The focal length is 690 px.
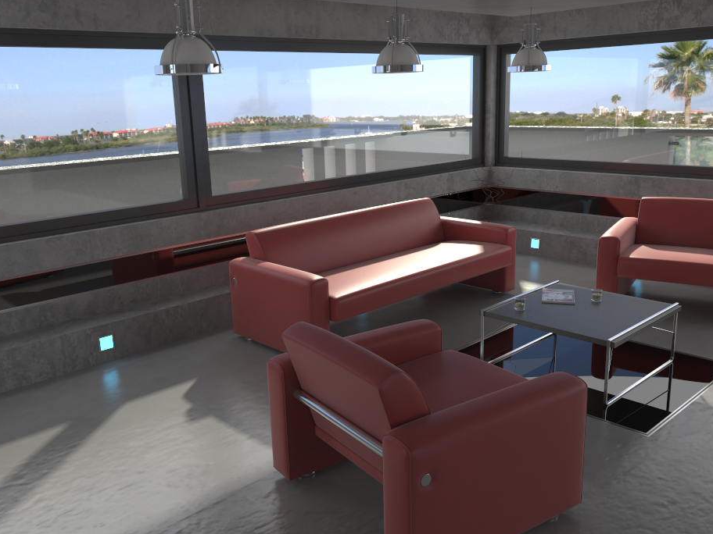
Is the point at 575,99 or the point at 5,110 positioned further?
the point at 575,99

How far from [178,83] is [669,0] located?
4909 mm

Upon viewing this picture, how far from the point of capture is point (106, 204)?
557cm

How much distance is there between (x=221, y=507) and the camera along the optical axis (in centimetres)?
336

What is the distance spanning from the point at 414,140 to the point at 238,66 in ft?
8.35

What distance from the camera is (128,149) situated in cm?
563

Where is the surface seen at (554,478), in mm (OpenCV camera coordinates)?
(873, 933, 3079)

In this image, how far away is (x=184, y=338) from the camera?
5732mm

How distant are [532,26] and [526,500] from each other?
15.3 feet

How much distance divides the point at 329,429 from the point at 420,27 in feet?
18.0

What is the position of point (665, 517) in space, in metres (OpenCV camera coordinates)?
(1.42, 1.15, 3.21)

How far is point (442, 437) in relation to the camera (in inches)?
105

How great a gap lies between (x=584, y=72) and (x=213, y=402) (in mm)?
5832

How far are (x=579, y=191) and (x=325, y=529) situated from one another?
5.99 meters

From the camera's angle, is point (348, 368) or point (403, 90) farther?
point (403, 90)

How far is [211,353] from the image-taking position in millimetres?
5400

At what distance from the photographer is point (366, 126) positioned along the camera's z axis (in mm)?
7471

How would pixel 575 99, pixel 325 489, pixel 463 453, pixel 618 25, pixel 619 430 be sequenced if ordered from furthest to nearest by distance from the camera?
pixel 575 99, pixel 618 25, pixel 619 430, pixel 325 489, pixel 463 453

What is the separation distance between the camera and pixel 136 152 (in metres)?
5.68

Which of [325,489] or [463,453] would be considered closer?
[463,453]

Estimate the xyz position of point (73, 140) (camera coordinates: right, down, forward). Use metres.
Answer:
(-2.19, -0.97, 5.30)

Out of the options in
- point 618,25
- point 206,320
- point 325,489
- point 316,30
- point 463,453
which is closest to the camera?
point 463,453

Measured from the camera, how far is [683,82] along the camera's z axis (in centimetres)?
724
